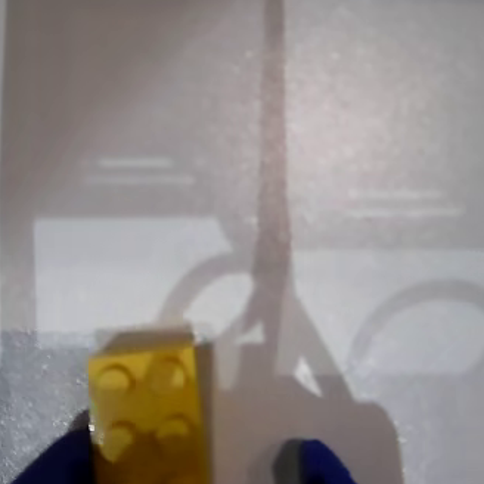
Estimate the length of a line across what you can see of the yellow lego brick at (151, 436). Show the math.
Real size ≈ 2.3 cm
Opposite edges: (93, 442), (203, 432)
Size in the image = √((203 - 93)² + (442 - 432)²) = 110 px
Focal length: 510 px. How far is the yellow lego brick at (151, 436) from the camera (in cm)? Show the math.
Distance = focal length · real size / size in the image = 510 · 2.3 / 110 = 10.7 cm
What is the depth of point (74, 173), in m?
0.132
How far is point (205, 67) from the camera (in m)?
0.137
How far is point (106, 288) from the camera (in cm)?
13.0
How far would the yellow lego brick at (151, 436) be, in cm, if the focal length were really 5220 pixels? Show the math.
Distance = focal length · real size / size in the image = 5220 · 2.3 / 110 = 109.1 cm
